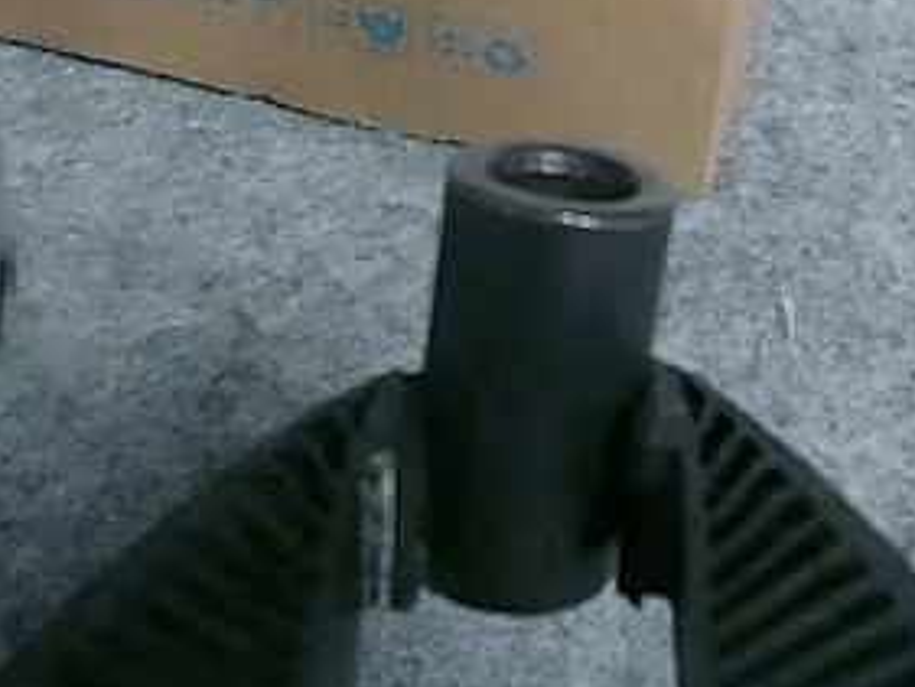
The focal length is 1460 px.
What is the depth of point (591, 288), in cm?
10.6
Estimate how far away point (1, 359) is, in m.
0.235
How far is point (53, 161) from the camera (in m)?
0.266
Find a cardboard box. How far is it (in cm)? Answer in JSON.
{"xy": [340, 14], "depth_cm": 25.5}
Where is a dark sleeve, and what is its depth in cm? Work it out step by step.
Position in the image: (529, 376)
Opposite edges: (502, 609), (567, 145)
Size in pixels = sqrt((567 - 502)^2 + (609 - 145)^2) = 469 px
True size: about 3.8 cm
Depth = focal length * true size / size in pixels = 1460 * 3.8 / 469 = 11.8 cm
